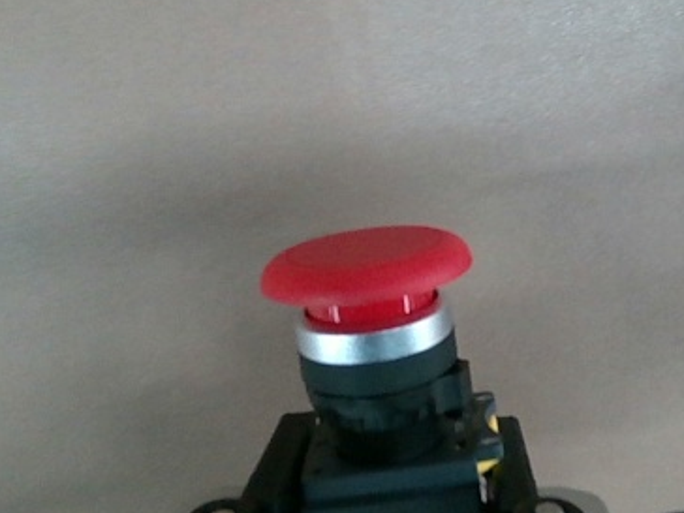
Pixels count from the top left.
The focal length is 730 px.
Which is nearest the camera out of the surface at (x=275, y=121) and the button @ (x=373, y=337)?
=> It looks like the button @ (x=373, y=337) is nearer.
